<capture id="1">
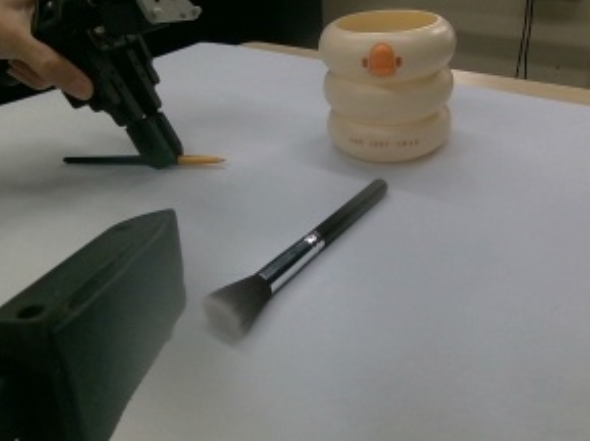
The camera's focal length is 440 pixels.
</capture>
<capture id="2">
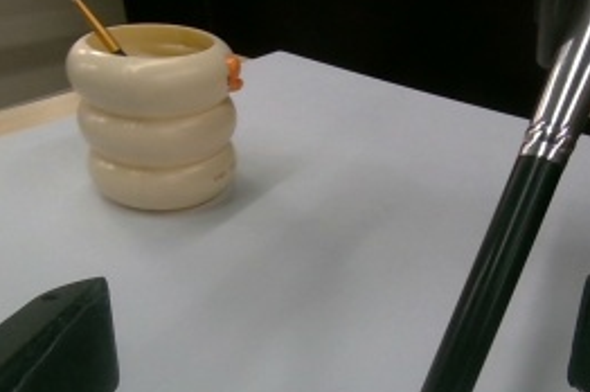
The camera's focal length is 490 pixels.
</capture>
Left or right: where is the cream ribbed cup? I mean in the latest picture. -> Left.
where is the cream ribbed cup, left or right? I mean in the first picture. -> Right.
